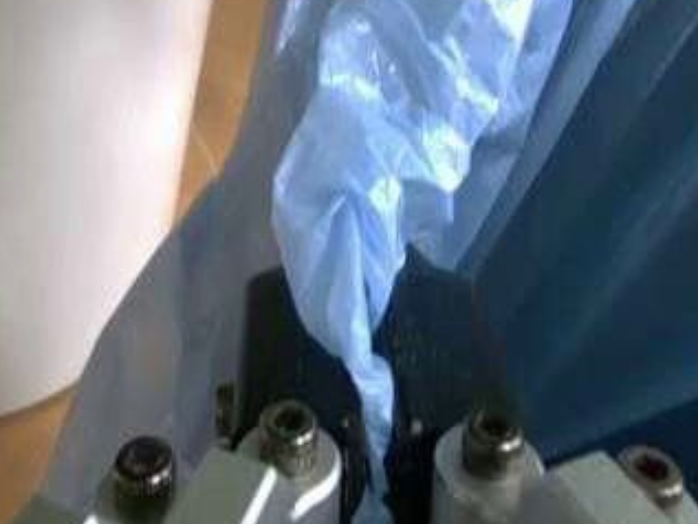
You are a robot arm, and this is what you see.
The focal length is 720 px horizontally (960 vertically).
- Checking: how far is point (36,298) from my camera right now?
Options: 168.5cm | 84.0cm | 41.8cm
- 41.8cm
- Let me know the depth of point (337,258).
Options: 3.9cm | 16.5cm | 6.3cm | 10.2cm
- 10.2cm
- In terms of distance from the camera, does point (287,481) exceed point (690,166)?
Options: No | Yes
- No
